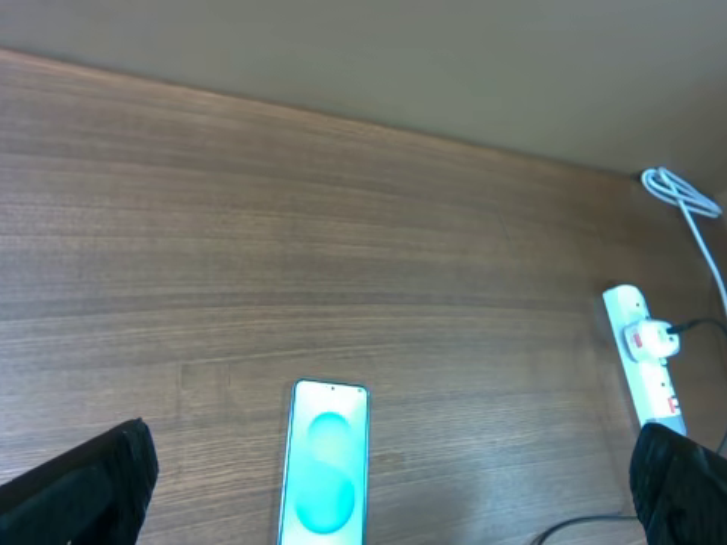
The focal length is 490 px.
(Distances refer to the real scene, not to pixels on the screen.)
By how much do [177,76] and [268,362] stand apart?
0.298 meters

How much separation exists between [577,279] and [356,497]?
0.413 m

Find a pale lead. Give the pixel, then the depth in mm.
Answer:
[720,285], 776 mm

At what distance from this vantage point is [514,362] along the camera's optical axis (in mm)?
539

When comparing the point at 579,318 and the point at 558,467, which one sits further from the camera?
the point at 579,318

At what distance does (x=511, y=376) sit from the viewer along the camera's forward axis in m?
0.530

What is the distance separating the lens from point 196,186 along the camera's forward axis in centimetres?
46.9

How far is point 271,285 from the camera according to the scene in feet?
1.513

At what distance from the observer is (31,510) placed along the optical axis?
0.066 meters

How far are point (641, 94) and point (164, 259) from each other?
59.9cm

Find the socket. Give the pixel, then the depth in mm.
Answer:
(645,364), 590 mm

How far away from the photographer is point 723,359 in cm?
70.4

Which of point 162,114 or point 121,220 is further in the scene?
point 162,114

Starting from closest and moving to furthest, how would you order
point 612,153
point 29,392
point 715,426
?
point 29,392
point 715,426
point 612,153

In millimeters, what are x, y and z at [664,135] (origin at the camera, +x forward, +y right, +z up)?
(698, 450, 205)

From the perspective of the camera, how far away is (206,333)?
42.1cm

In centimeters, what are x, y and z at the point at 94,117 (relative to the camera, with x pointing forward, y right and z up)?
(45.7, -24.0, 13.9)

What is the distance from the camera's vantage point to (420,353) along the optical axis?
19.52 inches

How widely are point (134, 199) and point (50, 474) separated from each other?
411 millimetres
